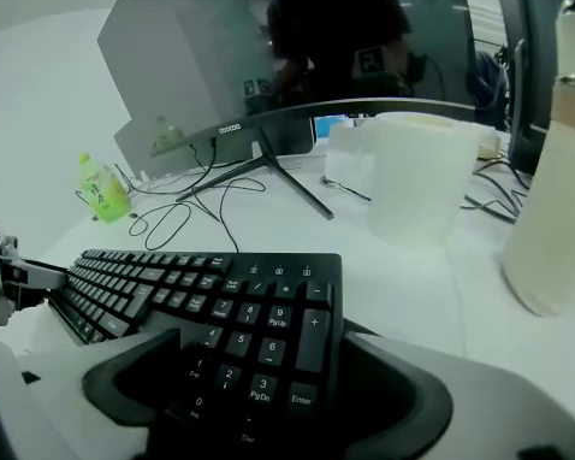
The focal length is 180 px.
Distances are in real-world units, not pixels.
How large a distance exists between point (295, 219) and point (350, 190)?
0.320 ft

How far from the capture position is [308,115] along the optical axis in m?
0.210

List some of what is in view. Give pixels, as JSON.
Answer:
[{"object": "keyboard", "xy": [218, 293]}]

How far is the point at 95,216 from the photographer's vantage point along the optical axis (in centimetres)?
43.2

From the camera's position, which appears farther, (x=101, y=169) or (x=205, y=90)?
(x=101, y=169)

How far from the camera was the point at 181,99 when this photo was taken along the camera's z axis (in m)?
0.252

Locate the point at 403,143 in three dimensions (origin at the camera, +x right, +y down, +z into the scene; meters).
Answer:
(0.084, -0.061, 0.117)

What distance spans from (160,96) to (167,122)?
2.14 inches

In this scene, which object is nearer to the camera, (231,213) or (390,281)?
(390,281)

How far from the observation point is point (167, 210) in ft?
1.077

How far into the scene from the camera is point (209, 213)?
0.273 m

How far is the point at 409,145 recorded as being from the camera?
113mm

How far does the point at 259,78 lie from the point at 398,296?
283mm

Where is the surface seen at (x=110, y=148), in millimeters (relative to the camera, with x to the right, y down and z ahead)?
(-851, -431, 603)

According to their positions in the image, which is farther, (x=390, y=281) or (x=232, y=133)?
(x=232, y=133)

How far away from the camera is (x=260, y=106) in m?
0.226

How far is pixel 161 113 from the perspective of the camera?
0.284 metres

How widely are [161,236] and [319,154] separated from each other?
36.1 cm
